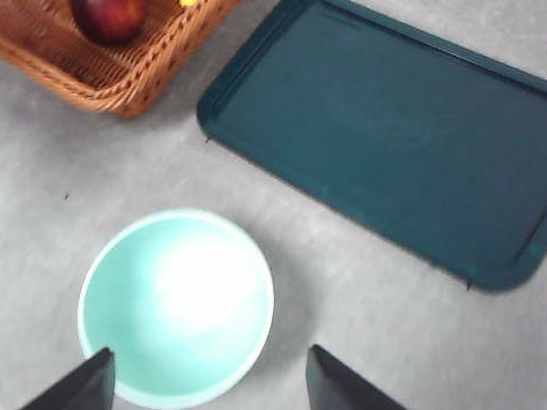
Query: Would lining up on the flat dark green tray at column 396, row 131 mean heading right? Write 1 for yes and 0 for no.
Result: 1
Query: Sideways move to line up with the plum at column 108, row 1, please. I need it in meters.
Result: left 0.08 meters
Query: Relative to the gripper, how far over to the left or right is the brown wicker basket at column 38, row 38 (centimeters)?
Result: left 15 centimeters
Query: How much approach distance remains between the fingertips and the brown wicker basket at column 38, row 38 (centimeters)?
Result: about 41 centimeters
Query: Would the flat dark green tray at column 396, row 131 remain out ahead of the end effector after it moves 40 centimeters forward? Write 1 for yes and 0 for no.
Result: 0
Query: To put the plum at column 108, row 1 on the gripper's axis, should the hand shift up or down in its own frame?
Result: up
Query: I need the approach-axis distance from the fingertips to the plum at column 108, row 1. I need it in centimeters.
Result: about 35 centimeters
